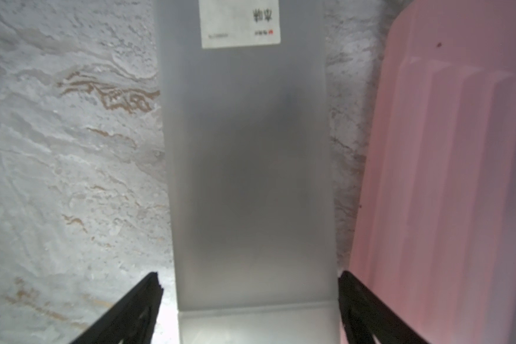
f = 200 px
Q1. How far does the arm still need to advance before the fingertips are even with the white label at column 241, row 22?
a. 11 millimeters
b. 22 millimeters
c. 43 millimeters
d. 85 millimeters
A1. c

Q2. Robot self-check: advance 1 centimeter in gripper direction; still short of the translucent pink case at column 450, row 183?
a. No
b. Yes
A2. b

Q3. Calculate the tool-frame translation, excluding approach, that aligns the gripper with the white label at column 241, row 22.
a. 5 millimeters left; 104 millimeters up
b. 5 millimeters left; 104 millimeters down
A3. a

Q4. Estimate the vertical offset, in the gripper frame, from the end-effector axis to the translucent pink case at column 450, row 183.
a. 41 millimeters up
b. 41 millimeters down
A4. a

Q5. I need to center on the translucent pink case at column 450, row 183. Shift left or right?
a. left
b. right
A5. b

